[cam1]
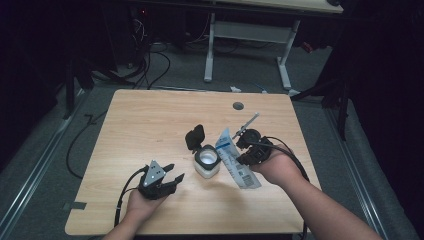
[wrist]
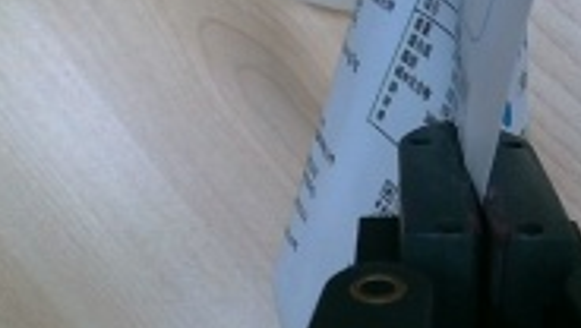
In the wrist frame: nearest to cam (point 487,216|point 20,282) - Point 487,216
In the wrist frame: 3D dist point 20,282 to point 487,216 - 224 mm
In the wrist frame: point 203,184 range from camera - 258 mm
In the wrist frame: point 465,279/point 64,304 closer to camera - Point 465,279
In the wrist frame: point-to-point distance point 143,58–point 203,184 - 51 mm
